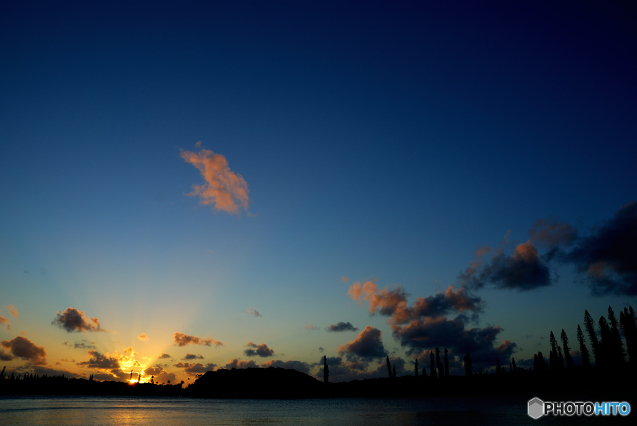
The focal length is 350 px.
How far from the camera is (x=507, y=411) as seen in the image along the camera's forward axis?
77688 mm

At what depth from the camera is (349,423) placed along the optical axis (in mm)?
66750

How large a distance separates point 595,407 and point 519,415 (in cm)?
2520

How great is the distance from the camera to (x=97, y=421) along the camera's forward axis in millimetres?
72750

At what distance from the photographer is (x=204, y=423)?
68000mm

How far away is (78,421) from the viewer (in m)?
72.1

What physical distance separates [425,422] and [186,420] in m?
49.9

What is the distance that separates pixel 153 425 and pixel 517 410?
7725 cm

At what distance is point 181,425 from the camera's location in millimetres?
66000

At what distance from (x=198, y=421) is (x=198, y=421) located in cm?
17

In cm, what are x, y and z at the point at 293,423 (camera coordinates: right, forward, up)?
(-475, 6594, -3979)

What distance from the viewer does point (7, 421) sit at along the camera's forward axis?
67938 millimetres

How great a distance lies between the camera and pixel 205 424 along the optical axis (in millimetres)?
65438

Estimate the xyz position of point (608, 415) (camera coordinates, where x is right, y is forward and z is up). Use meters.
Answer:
(49.83, 60.00, -34.71)

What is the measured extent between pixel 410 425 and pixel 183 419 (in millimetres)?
51715

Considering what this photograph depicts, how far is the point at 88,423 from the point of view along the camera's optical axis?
224ft

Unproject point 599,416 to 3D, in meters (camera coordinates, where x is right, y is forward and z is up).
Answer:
(47.45, 58.91, -34.29)

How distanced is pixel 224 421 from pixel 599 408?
77.8 m
